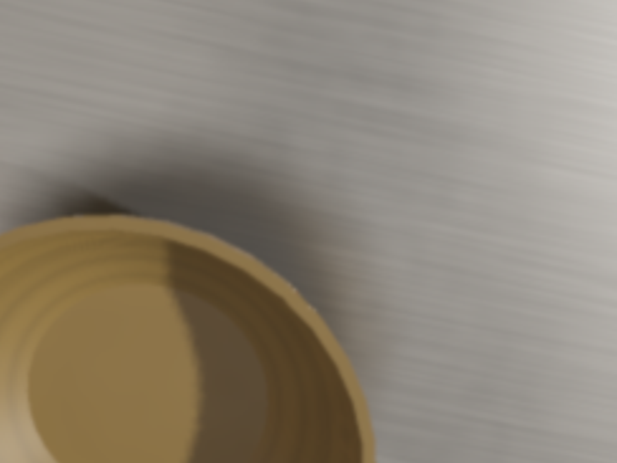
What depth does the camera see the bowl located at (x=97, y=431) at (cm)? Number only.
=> 25.5
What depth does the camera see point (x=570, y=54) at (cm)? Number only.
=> 22.3
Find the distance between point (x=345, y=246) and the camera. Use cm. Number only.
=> 24.0
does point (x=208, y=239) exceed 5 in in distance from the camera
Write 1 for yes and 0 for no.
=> 1
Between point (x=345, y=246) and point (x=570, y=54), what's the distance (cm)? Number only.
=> 7.4
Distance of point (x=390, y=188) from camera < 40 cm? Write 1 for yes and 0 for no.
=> 1
